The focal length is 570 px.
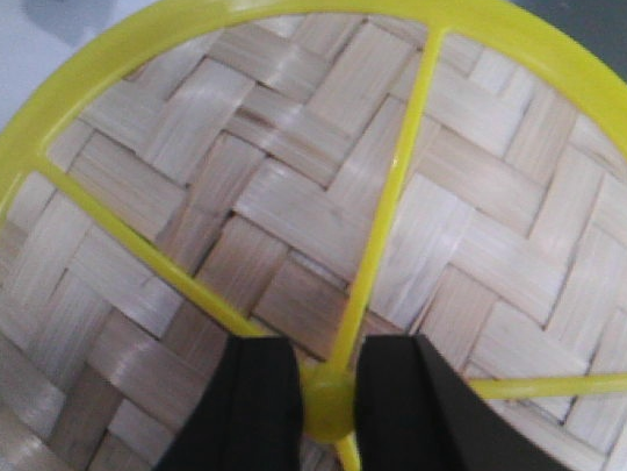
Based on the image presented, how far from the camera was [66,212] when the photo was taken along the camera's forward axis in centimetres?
15.7

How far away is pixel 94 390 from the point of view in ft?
0.462

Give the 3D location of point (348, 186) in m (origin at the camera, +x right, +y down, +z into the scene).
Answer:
(0.009, -0.013, 0.152)

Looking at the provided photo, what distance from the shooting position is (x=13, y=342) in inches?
5.92

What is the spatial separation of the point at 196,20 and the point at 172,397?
109 millimetres

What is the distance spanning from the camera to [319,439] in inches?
4.69

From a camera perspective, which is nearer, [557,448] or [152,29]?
[557,448]

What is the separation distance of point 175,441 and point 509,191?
0.111 meters

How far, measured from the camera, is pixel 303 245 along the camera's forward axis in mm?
146

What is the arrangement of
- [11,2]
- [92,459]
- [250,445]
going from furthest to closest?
[11,2]
[92,459]
[250,445]

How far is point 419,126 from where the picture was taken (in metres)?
0.159

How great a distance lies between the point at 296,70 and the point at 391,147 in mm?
37

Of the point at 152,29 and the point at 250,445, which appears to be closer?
the point at 250,445

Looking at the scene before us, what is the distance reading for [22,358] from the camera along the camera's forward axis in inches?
5.84

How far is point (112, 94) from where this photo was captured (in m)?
0.169

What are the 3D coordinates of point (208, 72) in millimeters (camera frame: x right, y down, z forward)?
(-31, -48, 168)

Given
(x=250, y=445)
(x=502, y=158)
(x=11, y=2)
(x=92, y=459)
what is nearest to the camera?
(x=250, y=445)

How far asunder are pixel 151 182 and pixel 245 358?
7.0cm

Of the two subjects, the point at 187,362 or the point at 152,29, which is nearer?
the point at 187,362

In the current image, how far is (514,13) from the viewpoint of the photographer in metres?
0.170

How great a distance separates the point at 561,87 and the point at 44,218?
154 mm

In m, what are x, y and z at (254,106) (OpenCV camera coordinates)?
(-0.017, -0.036, 0.161)

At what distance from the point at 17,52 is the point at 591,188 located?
1.328 feet
